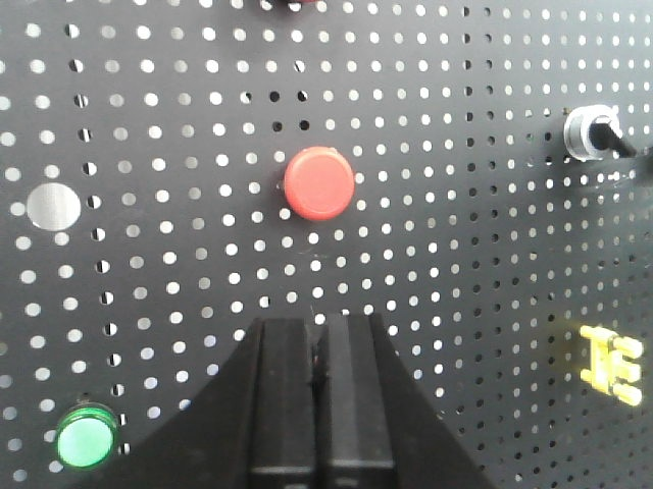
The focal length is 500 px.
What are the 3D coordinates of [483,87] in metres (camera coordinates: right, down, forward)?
(0.105, -0.086, 0.318)

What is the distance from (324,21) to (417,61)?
0.06 meters

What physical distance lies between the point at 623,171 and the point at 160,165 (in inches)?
12.91

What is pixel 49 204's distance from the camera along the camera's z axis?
0.776ft

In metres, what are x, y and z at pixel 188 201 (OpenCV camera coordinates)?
(-0.065, -0.011, 0.258)

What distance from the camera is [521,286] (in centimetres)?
34.7

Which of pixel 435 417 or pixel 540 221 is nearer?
pixel 435 417

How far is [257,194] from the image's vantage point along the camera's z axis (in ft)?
0.89

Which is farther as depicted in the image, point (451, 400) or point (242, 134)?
point (451, 400)

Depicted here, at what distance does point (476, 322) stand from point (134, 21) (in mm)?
269

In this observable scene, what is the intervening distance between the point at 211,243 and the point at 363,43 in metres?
0.14

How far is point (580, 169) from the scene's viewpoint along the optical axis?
13.99 inches

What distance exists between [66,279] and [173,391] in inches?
3.11

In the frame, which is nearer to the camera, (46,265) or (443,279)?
(46,265)

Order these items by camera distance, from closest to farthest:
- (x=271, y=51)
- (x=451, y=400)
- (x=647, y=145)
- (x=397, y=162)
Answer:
(x=271, y=51), (x=397, y=162), (x=451, y=400), (x=647, y=145)

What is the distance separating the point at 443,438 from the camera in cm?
7.3

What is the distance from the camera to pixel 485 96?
0.32m

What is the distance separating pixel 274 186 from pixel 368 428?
207 millimetres

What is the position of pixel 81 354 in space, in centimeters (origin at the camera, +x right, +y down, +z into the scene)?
(-11.5, 6.4, 24.8)

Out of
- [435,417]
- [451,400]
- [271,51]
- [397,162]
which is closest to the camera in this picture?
[435,417]

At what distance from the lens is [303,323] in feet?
0.35

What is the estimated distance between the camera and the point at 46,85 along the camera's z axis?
0.23 metres

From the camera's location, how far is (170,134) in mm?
252
